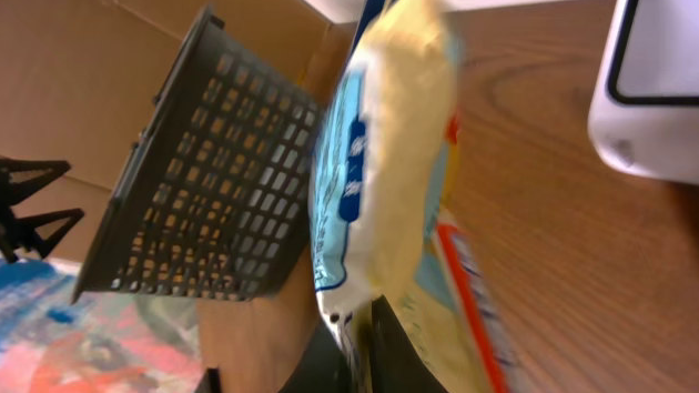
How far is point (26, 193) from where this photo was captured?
407 mm

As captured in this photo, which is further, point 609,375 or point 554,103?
point 554,103

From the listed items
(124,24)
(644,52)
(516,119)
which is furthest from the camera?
(124,24)

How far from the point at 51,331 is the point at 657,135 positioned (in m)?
1.189

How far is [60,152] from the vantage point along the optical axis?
747 millimetres

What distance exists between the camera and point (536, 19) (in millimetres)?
384

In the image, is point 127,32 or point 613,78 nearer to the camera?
point 613,78

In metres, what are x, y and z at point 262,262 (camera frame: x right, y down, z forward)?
(-0.136, 0.103, 0.563)

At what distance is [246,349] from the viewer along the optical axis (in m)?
0.629

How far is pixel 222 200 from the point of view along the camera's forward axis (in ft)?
1.609

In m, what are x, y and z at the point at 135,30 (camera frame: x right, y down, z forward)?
(-0.448, -0.348, 0.743)

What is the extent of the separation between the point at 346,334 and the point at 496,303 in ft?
0.893

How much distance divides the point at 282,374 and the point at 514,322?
0.358 m

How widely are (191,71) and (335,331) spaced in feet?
1.355

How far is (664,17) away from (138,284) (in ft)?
1.915

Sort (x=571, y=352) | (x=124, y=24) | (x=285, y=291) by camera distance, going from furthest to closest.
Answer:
(x=124, y=24)
(x=285, y=291)
(x=571, y=352)

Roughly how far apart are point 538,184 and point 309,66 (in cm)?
70.7

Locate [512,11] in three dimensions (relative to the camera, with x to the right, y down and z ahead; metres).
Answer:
(0.191, -0.217, 0.419)

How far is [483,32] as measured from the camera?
44.3cm

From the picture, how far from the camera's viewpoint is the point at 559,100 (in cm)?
32.8

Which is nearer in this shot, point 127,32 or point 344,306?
point 344,306

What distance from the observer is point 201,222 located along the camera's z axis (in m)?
0.489

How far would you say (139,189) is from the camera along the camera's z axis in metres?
0.430
